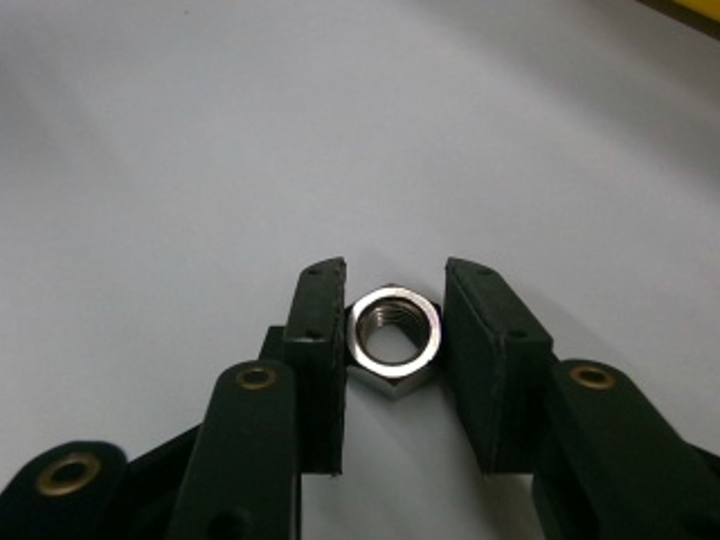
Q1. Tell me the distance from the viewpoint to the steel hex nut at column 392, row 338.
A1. 9.7 cm.

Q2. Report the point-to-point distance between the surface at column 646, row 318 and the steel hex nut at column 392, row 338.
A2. 5.8 cm.

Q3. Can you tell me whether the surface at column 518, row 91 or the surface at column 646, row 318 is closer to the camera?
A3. The surface at column 646, row 318.

